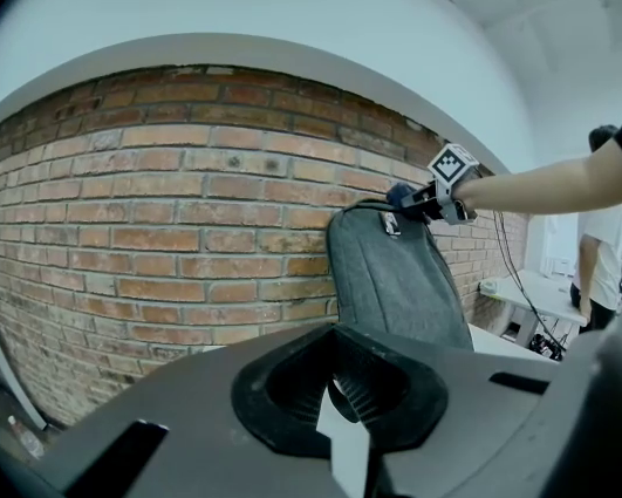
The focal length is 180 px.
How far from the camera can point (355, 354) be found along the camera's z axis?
84 millimetres

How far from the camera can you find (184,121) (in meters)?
0.30

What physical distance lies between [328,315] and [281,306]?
0.436 feet

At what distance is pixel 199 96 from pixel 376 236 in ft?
1.71

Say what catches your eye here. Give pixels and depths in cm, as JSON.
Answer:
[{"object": "backpack", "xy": [395, 287], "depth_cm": 27.0}]

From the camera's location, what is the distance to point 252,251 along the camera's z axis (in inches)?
15.31

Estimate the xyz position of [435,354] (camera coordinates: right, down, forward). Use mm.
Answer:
(57, 51, 65)

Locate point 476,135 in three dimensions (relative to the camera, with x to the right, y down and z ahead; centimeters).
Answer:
(55.5, -38.7, 37.9)

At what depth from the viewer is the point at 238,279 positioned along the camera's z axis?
38.8 centimetres

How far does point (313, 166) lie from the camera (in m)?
0.40

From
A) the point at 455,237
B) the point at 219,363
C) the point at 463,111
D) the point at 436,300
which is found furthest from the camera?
the point at 455,237

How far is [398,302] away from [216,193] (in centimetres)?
40.9

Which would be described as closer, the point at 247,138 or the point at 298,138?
the point at 247,138

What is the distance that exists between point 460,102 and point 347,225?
22.90 inches

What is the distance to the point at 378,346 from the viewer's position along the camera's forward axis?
7.8cm

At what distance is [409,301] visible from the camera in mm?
254

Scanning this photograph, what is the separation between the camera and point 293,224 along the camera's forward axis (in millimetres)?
406

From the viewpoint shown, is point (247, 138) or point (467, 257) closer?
point (247, 138)
